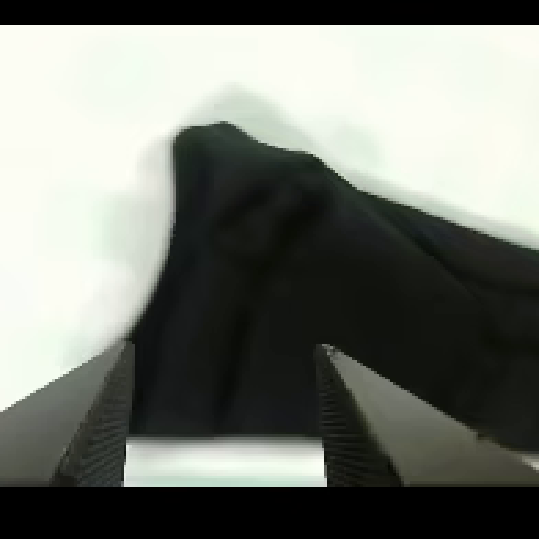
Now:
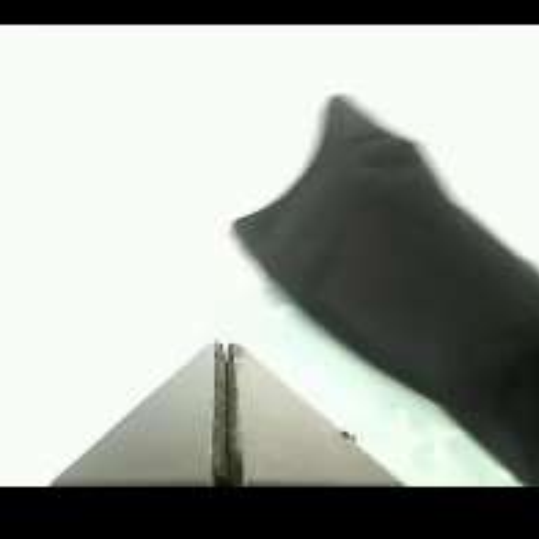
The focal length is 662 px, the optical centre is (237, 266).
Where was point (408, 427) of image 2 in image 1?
out of view
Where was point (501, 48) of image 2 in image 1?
out of view
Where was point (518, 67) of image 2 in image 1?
out of view
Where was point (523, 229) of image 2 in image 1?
out of view
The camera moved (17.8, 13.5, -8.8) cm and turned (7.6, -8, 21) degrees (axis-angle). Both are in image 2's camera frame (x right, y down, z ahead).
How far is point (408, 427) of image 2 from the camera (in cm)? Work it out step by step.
Same point in image 1: out of view, so can't triangulate
Estimated depth ~ 52.1 cm
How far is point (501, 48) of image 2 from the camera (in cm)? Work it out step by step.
Same point in image 1: out of view, so can't triangulate
Estimated depth ~ 59.4 cm
